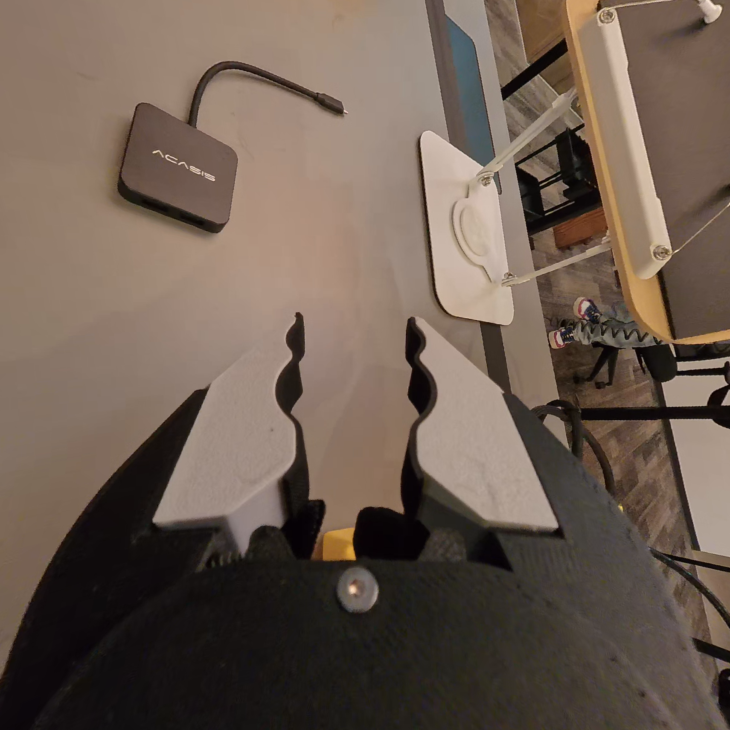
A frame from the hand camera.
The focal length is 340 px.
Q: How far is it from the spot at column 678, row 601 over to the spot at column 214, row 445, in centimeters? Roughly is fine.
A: 458 centimeters.
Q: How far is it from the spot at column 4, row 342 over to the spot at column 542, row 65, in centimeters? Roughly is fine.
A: 207 centimeters.
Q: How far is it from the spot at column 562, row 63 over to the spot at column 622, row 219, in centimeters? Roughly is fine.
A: 363 centimeters.
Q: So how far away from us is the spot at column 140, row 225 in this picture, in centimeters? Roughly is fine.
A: 20 centimeters.
